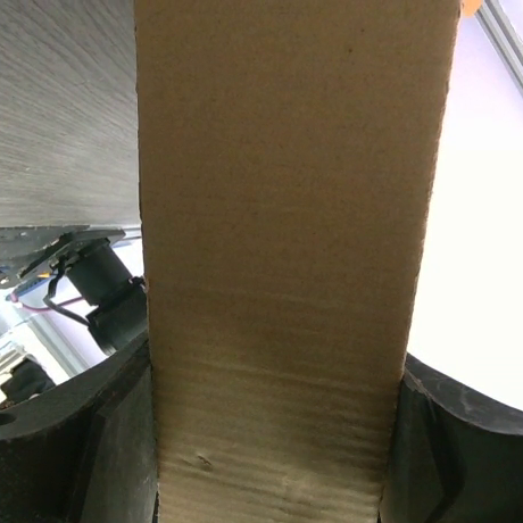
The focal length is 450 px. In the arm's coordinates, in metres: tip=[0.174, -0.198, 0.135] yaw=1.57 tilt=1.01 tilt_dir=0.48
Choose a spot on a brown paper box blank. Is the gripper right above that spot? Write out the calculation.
Brown paper box blank: pixel (290, 113)
Going straight down, the gripper lands: above the picture
Gap right in the picture: about 0.038 m
Gap up in the picture: about 0.067 m (measured in the arm's xy plane; from this camera angle, the point appears below the landing spot)
Picture right, in the arm's axes = (cos(yaw), sin(yaw)) = (cos(1.57), sin(1.57)) = (0.001, 1.000)
Picture up, in the arm's axes = (-sin(yaw), cos(yaw)) = (-1.000, 0.001)
Move = gap right * picture right + gap up * picture up = 0.038 * (0.001, 1.000) + 0.067 * (-1.000, 0.001) = (-0.067, 0.038) m
Target = tip + move = (0.174, -0.198) + (-0.067, 0.038) = (0.107, -0.160) m
Length of the move = sqrt((-0.067)^2 + 0.038^2) = 0.077 m
Lined up (within 0.02 m)? 0.077 >= 0.02, so no
